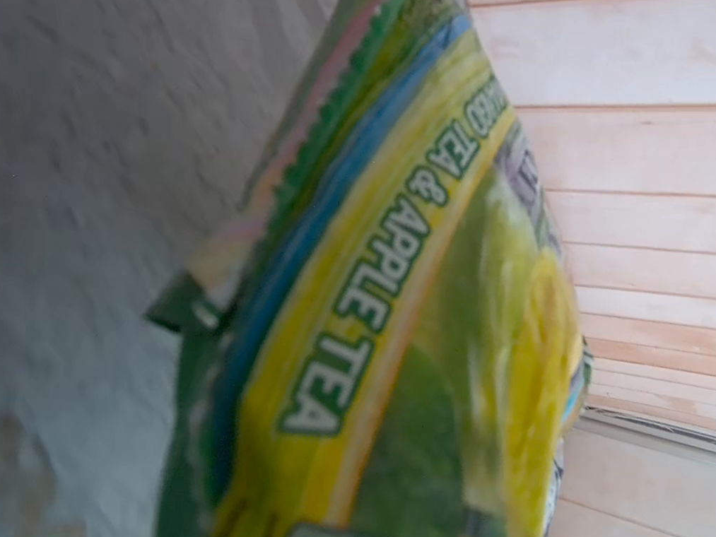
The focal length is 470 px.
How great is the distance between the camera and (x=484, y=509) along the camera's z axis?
6.0 centimetres

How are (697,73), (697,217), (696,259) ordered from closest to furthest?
1. (697,73)
2. (697,217)
3. (696,259)

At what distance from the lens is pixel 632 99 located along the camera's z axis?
0.231 m

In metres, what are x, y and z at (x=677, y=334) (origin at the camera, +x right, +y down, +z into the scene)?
(0.340, 0.067, 0.446)

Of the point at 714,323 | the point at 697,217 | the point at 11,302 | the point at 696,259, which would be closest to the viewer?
the point at 11,302

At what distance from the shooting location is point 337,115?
0.232ft

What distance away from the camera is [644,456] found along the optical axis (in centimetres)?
74.5

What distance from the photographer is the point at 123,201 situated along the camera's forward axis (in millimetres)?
110

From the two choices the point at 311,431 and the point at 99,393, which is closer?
the point at 311,431

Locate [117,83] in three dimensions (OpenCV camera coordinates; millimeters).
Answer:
(-45, -34, 105)

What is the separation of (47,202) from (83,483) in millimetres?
54

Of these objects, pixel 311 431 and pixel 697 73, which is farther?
pixel 697 73

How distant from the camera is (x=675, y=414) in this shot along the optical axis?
0.676 m

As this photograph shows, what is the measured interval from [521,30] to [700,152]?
0.421ft

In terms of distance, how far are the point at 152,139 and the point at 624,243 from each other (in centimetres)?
34.6

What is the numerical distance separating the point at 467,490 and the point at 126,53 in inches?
3.90

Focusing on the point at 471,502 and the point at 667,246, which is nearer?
the point at 471,502

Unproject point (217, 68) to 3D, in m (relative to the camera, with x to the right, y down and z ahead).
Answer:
(-0.031, -0.044, 0.120)

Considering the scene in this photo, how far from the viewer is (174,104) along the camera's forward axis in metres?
0.114

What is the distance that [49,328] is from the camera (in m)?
0.103

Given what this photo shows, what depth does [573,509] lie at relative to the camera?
77.1cm

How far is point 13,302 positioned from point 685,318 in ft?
1.614

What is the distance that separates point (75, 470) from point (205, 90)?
0.260 ft
